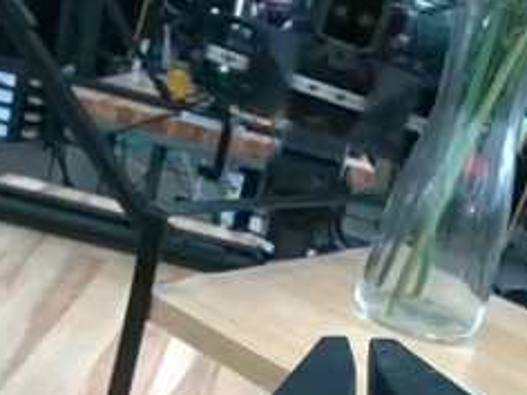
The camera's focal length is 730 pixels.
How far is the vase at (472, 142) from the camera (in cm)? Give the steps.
Actual size ≈ 14.2 cm
Edge pixels: (410, 332), (520, 0)
Apparent size = √((520 − 410)² + (332 − 0)²) = 350 px
Distance = focal length × actual size ÷ apparent size = 730 × 14.2 ÷ 350 = 29.6 cm
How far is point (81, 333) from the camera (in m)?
0.551
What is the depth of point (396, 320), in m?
0.315
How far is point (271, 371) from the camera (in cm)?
25.3
